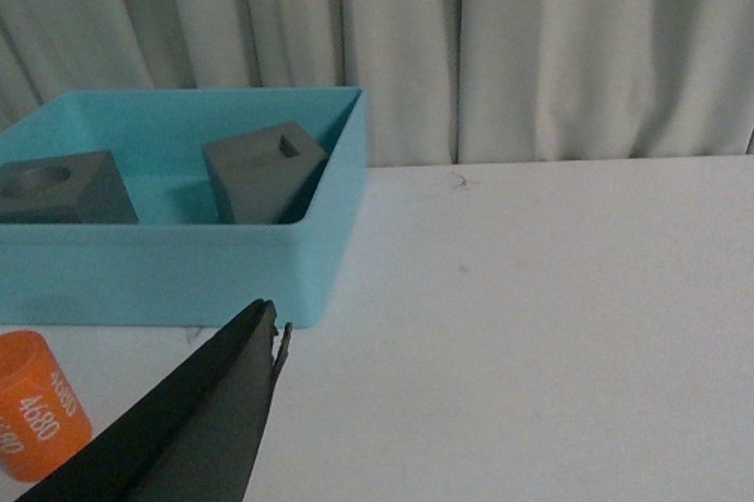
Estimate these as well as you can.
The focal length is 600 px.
1. If the blue box at <59, 286> gets towed away from the middle of the image, which side goes last, left or right?
right
2. Which half, bottom or top, does the orange cylinder at <21, 403> occupy after the frame is given a three-quarter turn anticlockwise?
top
